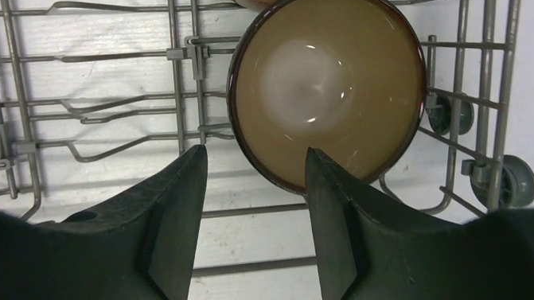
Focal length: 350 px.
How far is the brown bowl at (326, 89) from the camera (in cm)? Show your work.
Physical size ~ 10.8 cm
Edge pixels: (227, 102), (424, 69)
Apparent size = sqrt((424 - 227)**2 + (102 - 69)**2) = 200 px
Distance = focal length * physical size / apparent size = 350 * 10.8 / 200 = 18.9 cm
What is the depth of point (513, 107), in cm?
27.2
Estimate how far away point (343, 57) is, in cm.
20.1
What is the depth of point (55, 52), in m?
0.225
